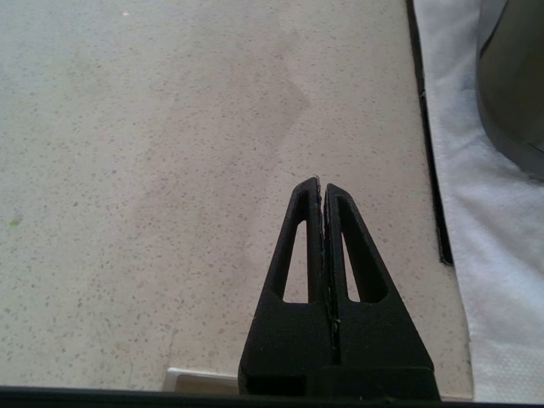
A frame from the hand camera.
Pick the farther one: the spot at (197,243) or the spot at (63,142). spot at (63,142)
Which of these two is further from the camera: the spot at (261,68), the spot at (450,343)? spot at (261,68)
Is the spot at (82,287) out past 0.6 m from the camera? No.
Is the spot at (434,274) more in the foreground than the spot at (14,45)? Yes.
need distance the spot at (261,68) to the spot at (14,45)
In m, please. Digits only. 0.295
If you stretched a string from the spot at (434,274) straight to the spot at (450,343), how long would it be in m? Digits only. 0.055
